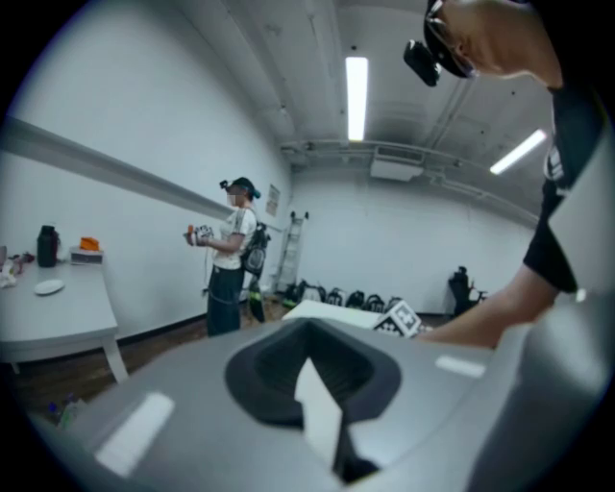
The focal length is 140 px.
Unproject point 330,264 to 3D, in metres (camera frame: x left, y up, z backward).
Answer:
(-0.426, -0.381, -2.950)

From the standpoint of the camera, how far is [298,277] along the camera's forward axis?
3.043m

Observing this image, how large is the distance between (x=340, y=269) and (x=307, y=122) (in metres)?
2.851

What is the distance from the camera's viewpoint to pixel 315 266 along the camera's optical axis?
299.9 centimetres

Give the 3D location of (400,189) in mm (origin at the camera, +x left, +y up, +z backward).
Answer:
(-2004, 1253, -2775)

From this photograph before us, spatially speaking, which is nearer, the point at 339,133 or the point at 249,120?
the point at 249,120

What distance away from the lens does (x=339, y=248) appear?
9.656 ft

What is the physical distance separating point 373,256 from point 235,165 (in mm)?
2820

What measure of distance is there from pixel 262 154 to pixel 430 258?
376.6cm

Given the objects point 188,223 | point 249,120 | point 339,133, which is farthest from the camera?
point 339,133

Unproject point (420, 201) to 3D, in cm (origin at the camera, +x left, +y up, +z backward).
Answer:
(-245.1, 99.9, -266.7)

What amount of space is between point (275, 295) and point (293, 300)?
0.592 metres

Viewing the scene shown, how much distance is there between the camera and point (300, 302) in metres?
2.413

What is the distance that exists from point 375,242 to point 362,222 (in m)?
0.491

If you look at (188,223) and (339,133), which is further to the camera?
(339,133)

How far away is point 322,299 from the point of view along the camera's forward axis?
96.56 inches

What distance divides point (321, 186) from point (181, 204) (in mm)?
2689

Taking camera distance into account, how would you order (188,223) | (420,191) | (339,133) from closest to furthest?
(188,223), (339,133), (420,191)

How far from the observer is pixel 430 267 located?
2532 millimetres

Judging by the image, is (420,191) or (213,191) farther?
(420,191)

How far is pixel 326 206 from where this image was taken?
3071mm

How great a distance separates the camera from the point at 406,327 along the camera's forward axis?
0.812 feet

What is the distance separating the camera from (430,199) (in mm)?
2620
